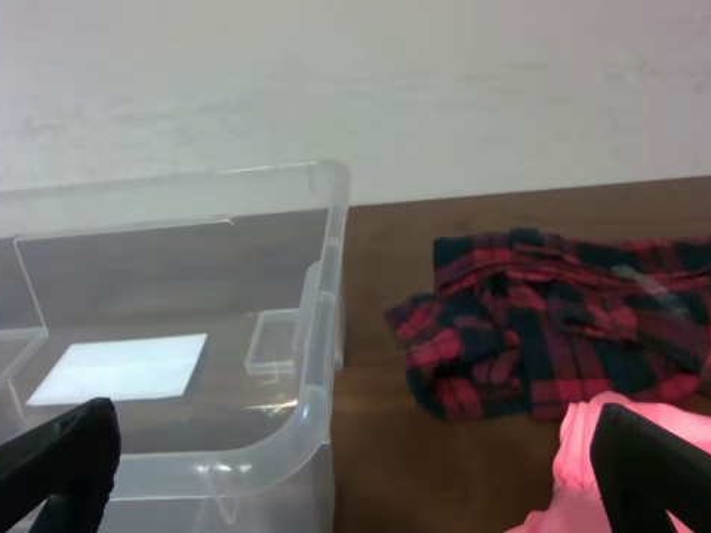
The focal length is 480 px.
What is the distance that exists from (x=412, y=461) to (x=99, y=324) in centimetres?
31.4

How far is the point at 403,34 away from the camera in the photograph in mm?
534

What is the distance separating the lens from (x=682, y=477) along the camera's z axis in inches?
2.78

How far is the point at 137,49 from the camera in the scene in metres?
0.547

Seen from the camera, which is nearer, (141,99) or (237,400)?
(237,400)

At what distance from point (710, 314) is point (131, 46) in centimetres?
61.0

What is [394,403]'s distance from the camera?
0.329 metres

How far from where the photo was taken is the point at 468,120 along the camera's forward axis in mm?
578

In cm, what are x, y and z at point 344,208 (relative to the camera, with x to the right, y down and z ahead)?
(-0.7, -3.8, 31.1)

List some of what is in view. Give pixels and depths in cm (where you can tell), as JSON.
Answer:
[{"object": "pink cloth", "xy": [581, 467]}, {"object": "plaid shirt", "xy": [596, 317], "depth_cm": 30.2}, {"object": "container", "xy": [316, 298], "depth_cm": 21.6}]

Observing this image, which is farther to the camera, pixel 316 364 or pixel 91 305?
pixel 91 305

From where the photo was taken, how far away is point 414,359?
0.295 meters

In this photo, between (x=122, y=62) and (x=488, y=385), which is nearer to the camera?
(x=488, y=385)

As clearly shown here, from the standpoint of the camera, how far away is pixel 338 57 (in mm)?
547

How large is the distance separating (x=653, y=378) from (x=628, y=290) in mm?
75

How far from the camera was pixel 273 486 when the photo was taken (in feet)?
0.471

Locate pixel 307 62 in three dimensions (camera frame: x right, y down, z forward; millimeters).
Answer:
(-55, -235, 551)

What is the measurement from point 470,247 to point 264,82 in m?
0.329
